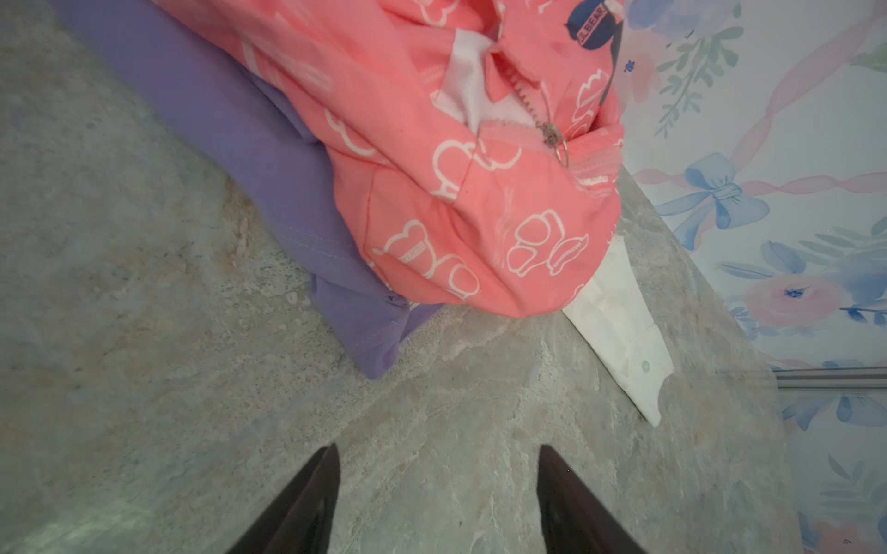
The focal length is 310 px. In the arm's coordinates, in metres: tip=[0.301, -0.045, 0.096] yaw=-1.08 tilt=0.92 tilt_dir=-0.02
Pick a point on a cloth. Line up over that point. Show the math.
Cloth: pixel (220, 106)
Going straight down, the gripper lands at: (342, 432)
Offset right in the image ≈ -0.076 m
Offset up in the image ≈ 0.133 m
Image right, in the arm's axes = (cos(yaw), sin(yaw)) = (cos(-1.08), sin(-1.08)) = (0.471, -0.882)
Image up, in the arm's axes = (-sin(yaw), cos(yaw)) = (0.882, 0.471)
Move = offset right × image right + offset up × image up = -0.076 × (0.471, -0.882) + 0.133 × (0.882, 0.471) = (0.082, 0.130) m
New position = tip + move = (0.301, -0.045) + (0.082, 0.130) = (0.383, 0.085) m
Distance to move = √(0.082² + 0.130²) = 0.154 m
Lined up before the move (within 0.02 m)? 0.154 ≥ 0.02, so no
